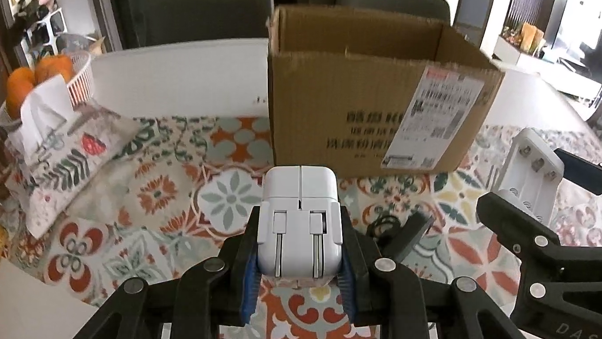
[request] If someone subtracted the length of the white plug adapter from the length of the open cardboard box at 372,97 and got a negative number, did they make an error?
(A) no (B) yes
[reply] (B) yes
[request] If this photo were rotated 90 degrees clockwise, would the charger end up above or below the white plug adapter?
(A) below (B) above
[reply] (A) below
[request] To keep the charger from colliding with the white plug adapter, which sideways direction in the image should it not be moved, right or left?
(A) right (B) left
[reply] (B) left
